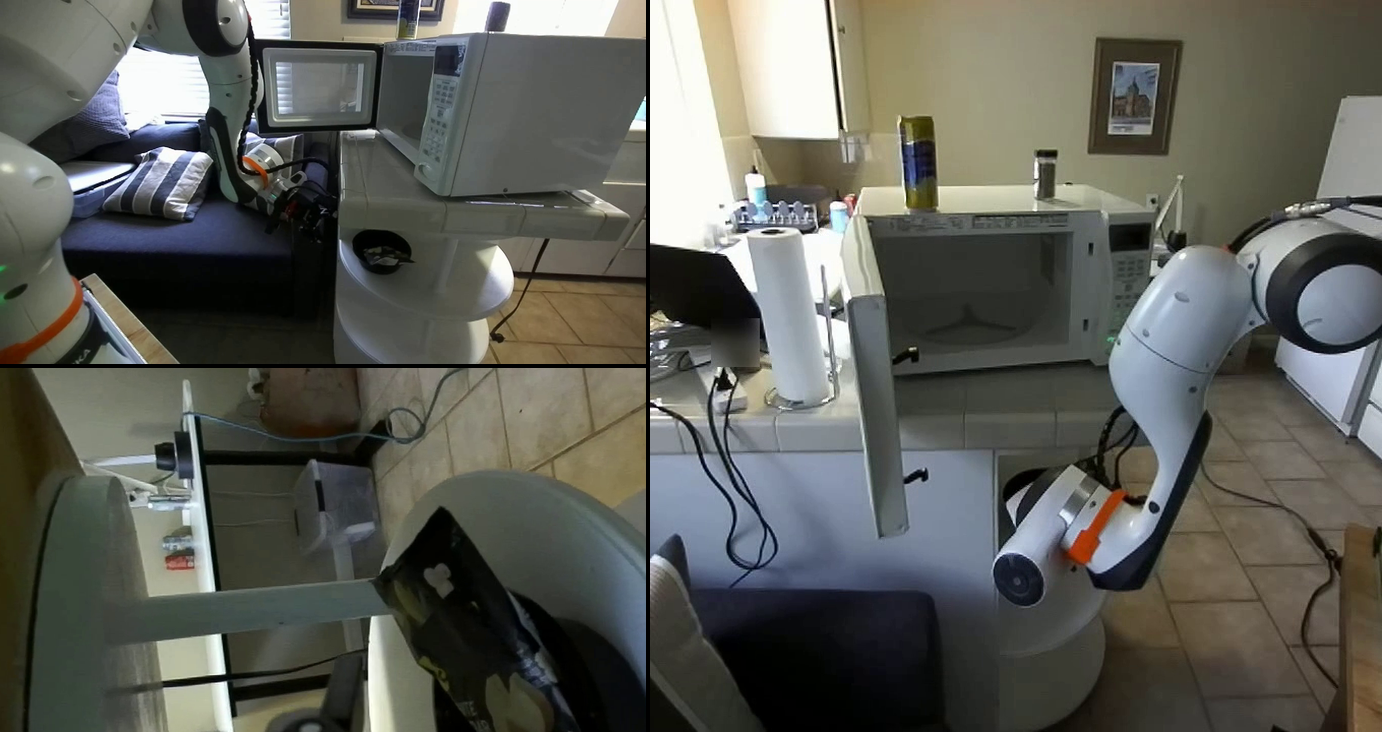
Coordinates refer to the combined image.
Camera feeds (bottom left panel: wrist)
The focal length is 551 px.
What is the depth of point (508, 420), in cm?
150.0
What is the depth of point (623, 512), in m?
0.64
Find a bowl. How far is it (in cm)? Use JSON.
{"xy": [632, 721], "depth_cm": 27.2}
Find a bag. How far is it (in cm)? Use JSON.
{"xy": [478, 645], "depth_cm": 28.9}
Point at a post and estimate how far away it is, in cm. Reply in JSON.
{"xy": [261, 609], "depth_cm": 41.4}
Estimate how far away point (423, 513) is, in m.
0.51
